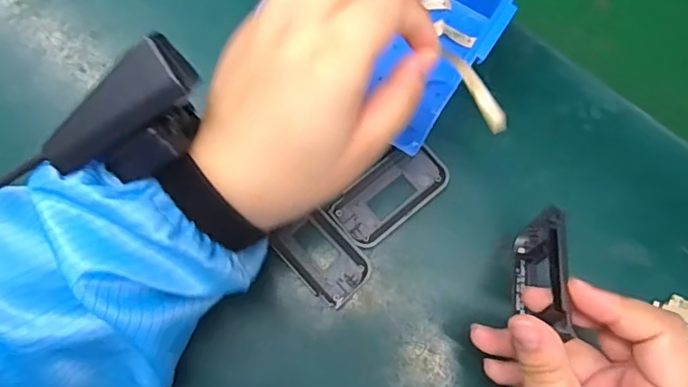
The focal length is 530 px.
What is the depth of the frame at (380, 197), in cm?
34.0
